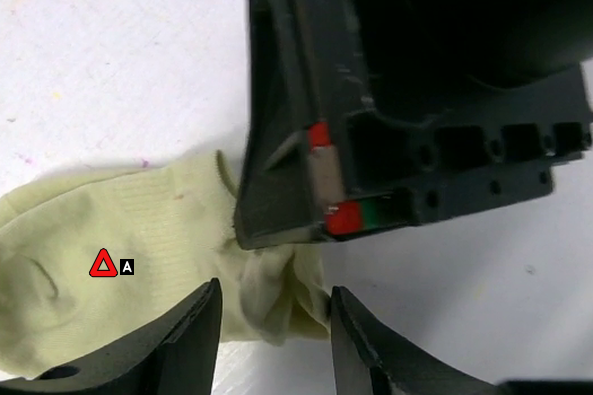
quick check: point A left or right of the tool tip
left

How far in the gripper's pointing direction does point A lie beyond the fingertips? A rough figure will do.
about 25 mm

